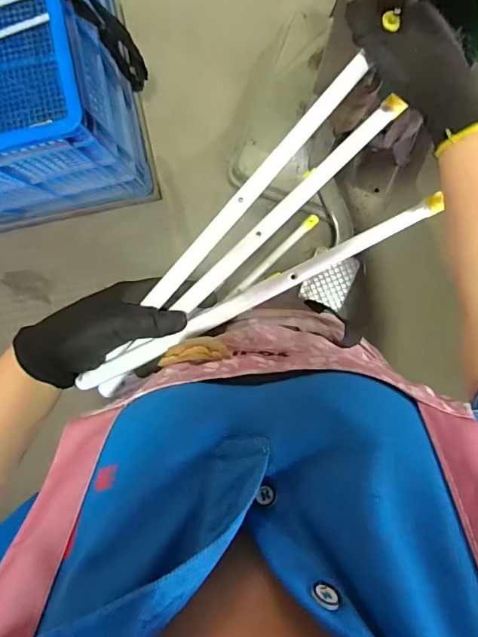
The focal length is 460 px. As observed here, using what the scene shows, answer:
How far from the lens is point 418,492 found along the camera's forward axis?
8.23 inches

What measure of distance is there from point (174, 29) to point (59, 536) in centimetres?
153.4

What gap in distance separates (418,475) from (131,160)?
44.01 inches

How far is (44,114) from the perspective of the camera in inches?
54.81

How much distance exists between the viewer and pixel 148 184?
135.3 cm

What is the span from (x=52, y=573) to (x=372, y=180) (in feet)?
4.349

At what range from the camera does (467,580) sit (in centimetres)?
18.7

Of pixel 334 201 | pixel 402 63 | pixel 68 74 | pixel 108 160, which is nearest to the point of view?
pixel 402 63

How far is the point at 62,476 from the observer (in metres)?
0.251

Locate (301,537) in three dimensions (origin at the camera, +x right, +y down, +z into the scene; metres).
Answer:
(0.027, 0.094, 0.203)

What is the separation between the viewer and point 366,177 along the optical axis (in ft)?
4.369

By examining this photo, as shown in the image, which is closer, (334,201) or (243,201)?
(243,201)

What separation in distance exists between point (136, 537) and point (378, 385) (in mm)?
141

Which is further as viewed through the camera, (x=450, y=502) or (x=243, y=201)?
(x=243, y=201)

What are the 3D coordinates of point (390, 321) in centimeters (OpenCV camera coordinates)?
(47.3, 0.7, 142.7)

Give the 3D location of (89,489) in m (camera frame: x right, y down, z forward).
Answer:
(-0.073, 0.084, 0.236)

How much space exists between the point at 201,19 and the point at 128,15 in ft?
0.763

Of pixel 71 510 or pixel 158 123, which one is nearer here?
pixel 71 510

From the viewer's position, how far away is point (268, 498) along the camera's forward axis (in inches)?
8.88

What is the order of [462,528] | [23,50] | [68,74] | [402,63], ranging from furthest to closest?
1. [23,50]
2. [68,74]
3. [402,63]
4. [462,528]

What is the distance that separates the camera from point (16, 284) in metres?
1.445

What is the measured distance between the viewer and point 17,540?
0.757 feet

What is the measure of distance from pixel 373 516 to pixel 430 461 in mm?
43
